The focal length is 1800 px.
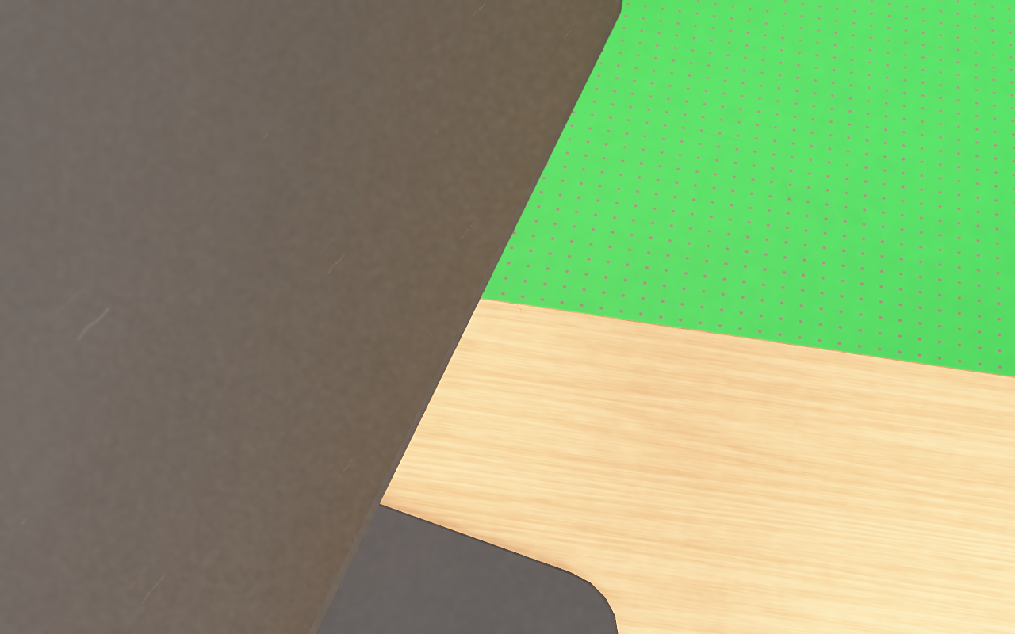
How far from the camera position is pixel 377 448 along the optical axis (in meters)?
0.54

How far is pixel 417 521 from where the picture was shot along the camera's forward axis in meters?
0.66

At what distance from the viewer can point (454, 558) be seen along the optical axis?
25.66 inches

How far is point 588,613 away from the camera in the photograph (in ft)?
2.10

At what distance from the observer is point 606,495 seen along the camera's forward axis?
2.240ft

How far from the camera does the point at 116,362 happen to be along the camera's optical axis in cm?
31.9

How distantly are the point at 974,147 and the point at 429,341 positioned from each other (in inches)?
52.09

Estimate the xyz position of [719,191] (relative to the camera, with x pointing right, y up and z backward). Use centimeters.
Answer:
(20.4, 12.1, -172.9)

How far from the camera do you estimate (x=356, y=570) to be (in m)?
0.65

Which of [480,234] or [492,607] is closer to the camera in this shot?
[480,234]

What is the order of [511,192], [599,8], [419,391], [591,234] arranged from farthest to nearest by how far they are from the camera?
[591,234] > [599,8] > [511,192] > [419,391]

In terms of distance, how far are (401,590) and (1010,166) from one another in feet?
4.16

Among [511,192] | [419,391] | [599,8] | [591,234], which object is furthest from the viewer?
[591,234]

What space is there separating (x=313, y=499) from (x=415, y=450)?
0.676 feet

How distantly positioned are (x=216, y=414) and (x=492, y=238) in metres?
0.23

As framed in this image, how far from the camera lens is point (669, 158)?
68.90 inches

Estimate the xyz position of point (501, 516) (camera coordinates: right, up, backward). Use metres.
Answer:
(-0.002, -0.075, -0.675)

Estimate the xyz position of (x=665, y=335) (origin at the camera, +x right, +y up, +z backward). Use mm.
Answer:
(64, -8, -729)

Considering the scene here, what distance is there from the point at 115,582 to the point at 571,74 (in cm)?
33.8

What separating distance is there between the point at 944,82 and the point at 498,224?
1.32 m

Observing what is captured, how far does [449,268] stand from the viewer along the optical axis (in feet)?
1.82

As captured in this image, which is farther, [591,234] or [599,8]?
[591,234]

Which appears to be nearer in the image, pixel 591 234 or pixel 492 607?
pixel 492 607
